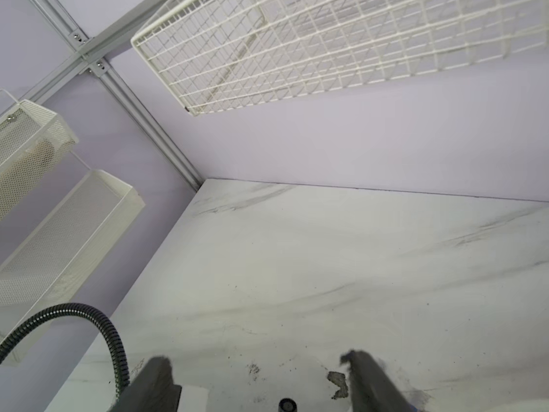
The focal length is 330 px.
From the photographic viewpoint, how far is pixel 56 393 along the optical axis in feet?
2.24

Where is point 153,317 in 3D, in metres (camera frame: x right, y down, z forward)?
(-0.234, 0.199, 0.633)

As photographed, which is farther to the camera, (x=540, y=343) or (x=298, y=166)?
(x=298, y=166)

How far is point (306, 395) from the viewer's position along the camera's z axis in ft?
1.34

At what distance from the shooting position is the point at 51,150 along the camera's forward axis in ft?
1.72

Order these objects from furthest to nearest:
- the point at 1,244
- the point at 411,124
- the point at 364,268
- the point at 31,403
1. the point at 31,403
2. the point at 1,244
3. the point at 364,268
4. the point at 411,124

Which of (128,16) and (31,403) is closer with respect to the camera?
(128,16)

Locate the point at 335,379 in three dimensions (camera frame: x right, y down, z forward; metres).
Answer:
(0.070, 0.189, 0.404)

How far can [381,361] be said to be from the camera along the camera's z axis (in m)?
0.39

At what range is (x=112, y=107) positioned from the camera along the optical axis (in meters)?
0.71

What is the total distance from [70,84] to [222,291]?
0.51 metres

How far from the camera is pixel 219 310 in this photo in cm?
56.2

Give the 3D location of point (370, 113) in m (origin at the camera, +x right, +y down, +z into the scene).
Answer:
(0.124, -0.114, 0.431)

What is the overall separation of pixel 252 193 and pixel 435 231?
0.38m

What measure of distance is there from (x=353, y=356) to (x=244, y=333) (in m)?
0.44

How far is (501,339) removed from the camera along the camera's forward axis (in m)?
0.35

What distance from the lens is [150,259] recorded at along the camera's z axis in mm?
812

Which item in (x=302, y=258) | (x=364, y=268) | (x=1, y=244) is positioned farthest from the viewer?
(x=1, y=244)

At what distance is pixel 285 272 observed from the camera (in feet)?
1.76

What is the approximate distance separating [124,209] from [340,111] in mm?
423

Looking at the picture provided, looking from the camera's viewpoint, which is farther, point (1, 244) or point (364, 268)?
point (1, 244)

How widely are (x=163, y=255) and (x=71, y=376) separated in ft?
0.90

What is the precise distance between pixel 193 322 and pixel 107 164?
0.39m
